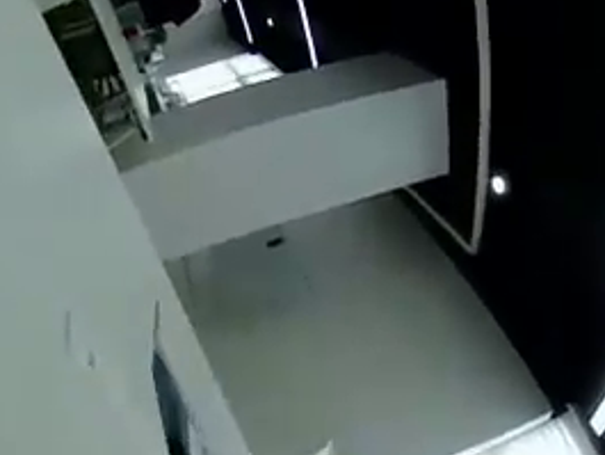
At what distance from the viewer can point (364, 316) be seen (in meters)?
3.225

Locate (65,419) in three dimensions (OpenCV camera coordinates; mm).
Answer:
(-170, 137, 299)

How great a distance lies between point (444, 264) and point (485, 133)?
43.53 inches

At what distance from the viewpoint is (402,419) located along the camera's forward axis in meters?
2.632

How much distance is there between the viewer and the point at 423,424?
2.603 m

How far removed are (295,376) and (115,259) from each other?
243.7cm

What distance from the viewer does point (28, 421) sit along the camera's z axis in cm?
24.5

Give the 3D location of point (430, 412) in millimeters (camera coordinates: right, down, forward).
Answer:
(800, 1039, 2654)

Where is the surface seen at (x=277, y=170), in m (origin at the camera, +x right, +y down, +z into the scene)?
(-0.139, -0.335, 2.838)

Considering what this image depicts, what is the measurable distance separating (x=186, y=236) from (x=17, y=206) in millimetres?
2556

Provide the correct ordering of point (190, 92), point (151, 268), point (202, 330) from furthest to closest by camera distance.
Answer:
point (190, 92)
point (202, 330)
point (151, 268)

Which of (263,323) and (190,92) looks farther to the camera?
(190,92)

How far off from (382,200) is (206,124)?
74.72 inches

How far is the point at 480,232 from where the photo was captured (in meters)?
3.323

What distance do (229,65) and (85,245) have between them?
570.7 cm

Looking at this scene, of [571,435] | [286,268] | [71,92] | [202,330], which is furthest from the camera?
[286,268]

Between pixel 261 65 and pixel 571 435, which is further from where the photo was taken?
pixel 261 65

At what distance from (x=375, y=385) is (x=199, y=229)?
1424 mm

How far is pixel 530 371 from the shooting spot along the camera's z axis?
2.798 m

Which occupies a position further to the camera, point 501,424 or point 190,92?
point 190,92

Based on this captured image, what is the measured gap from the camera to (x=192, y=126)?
9.083 feet

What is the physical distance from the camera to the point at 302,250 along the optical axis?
3728 millimetres

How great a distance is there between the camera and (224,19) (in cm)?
612.0
